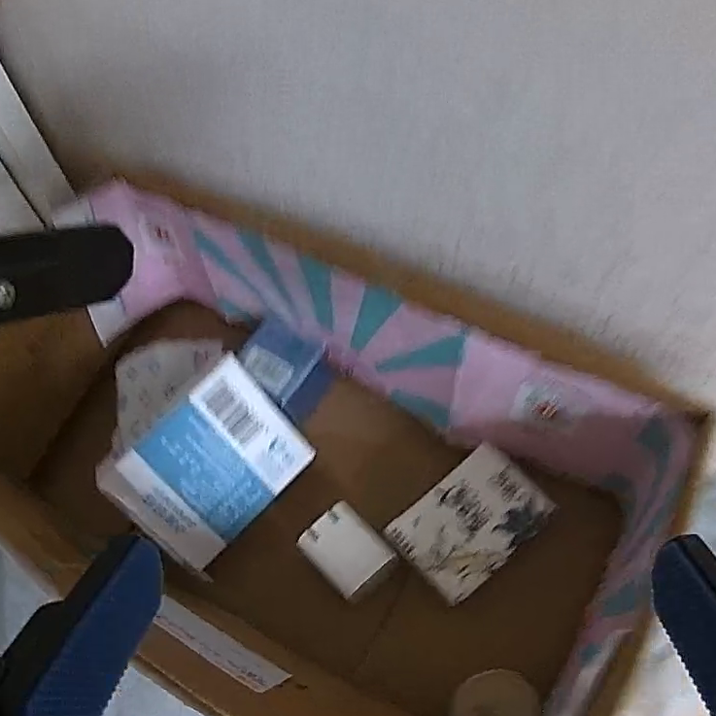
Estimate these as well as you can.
which is wider irl, the small white charger or the printed tissue pack?
1. the small white charger
2. the printed tissue pack
Answer:
2
To reach the printed tissue pack in this image, which way should the round tan lid go vertically?
1. down
2. up
Answer:
2
On screen, is the small white charger positioned down or up compared with the smaller blue box located at [288, 364]?
1. down
2. up
Answer:
1
For the printed tissue pack, the stationary target, which direction must the small white charger be moved horizontally in the image?
1. left
2. right
Answer:
2
Give the horizontal direction the round tan lid has to move in to be centred in the image.
1. left
2. right
Answer:
1
Someone wants to drag the round tan lid to the smaller blue box located at [288, 364]. Do they drag it right or left in the picture?
1. left
2. right
Answer:
1
